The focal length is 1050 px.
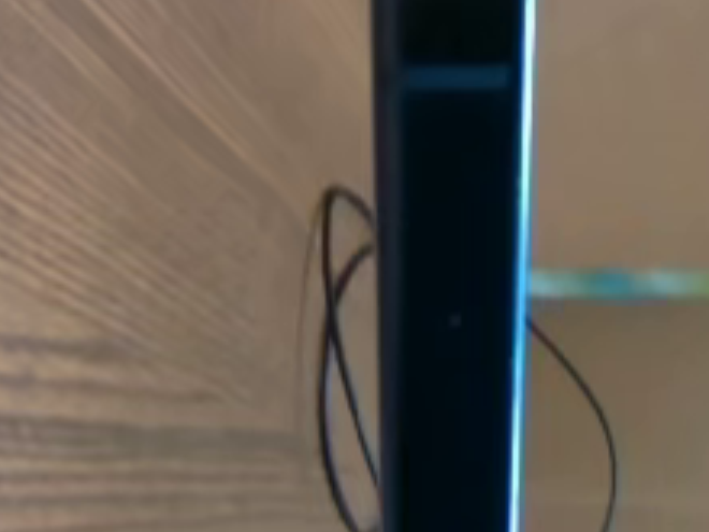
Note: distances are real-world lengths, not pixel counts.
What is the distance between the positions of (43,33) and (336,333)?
26.3cm

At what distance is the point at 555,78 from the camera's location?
2.264 ft

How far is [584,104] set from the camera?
2.360 feet

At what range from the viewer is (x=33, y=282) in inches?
11.65

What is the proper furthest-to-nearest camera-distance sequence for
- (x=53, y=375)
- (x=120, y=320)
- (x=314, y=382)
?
(x=314, y=382) > (x=120, y=320) > (x=53, y=375)

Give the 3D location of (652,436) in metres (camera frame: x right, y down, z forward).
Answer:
(0.297, 0.169, 1.008)

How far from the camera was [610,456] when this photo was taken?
3.333 feet

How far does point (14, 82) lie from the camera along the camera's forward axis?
0.29 meters

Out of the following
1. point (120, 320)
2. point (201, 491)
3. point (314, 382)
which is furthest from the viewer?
point (314, 382)

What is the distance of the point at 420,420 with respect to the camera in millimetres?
66

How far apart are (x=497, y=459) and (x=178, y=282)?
0.32 m

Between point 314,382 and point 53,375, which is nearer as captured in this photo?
point 53,375

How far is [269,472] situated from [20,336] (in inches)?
7.30

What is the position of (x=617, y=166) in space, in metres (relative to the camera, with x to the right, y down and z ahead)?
(0.204, -0.077, 0.806)

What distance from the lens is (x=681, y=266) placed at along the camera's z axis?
3.317 feet

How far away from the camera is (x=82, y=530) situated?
31.1cm

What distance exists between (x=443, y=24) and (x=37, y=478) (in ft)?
0.85

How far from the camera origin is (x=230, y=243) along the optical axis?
16.62 inches

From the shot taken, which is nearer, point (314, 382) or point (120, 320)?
point (120, 320)

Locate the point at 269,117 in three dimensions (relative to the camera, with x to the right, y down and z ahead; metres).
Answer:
(-0.035, -0.062, 0.465)

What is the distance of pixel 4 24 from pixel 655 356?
853mm

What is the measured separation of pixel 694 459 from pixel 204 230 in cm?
73.5
